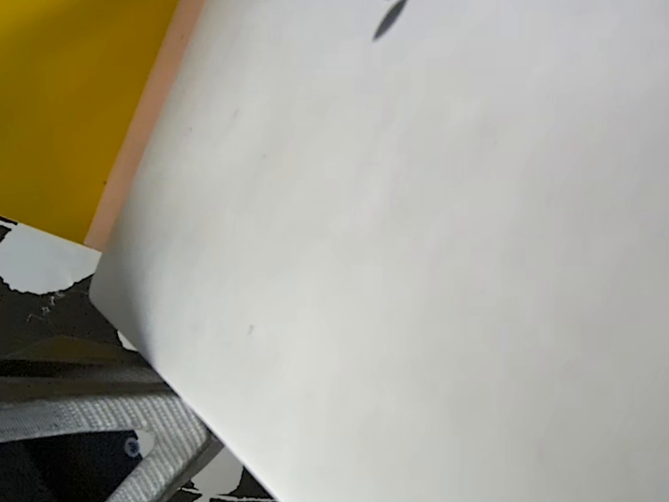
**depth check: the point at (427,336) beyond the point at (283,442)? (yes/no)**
No.

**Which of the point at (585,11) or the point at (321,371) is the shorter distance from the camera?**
point at (585,11)

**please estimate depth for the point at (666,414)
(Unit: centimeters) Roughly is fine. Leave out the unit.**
6

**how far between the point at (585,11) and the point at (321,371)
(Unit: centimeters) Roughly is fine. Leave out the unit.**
7

